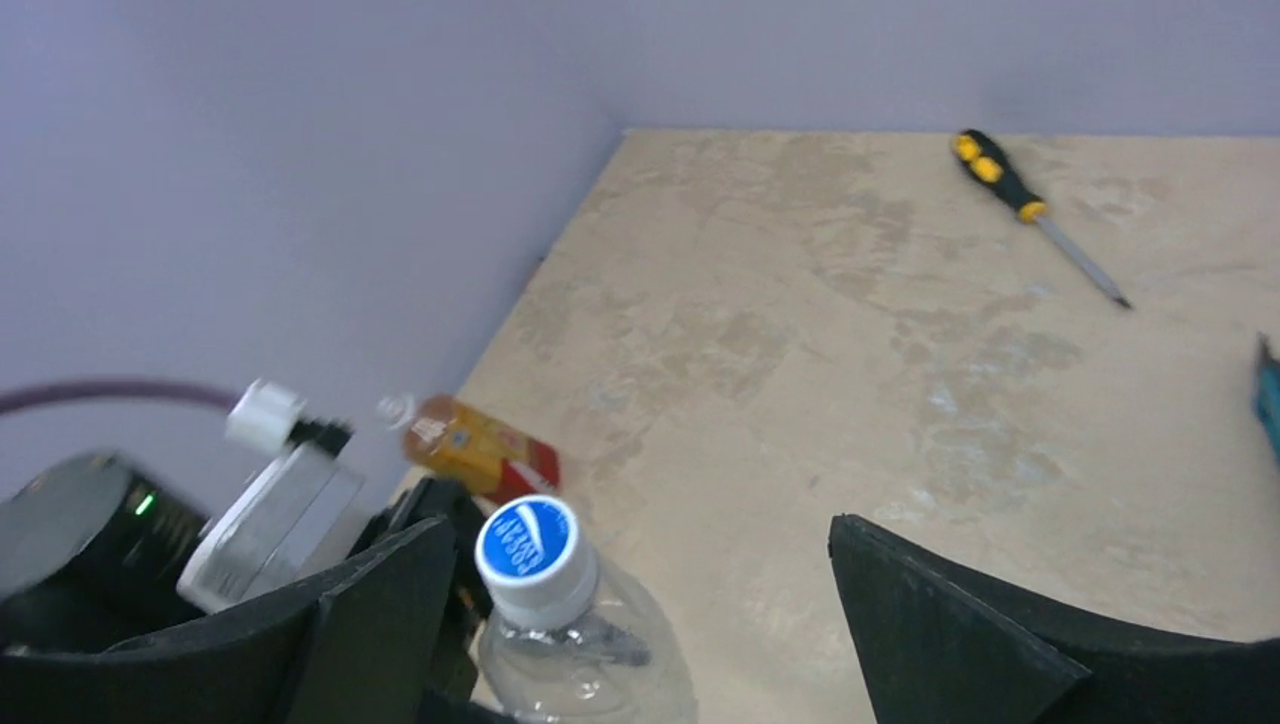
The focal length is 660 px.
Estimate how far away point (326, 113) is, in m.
0.66
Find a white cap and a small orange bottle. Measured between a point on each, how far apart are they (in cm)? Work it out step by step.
White cap: at (535, 551), depth ≈ 17.5 cm
Small orange bottle: at (459, 444), depth ≈ 54.7 cm
Difference across the image ≈ 13.0 cm
Depth difference = 54.7 - 17.5 = 37.2 cm
Distance = √(difference across the image² + depth difference²) = √(13.0² + 37.2²) = 39.4 cm
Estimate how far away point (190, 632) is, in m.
0.08
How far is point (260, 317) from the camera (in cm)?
66.6
